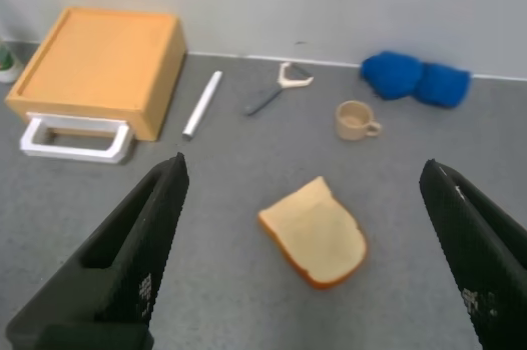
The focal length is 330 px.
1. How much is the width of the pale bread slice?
105 mm.
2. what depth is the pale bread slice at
428 mm.
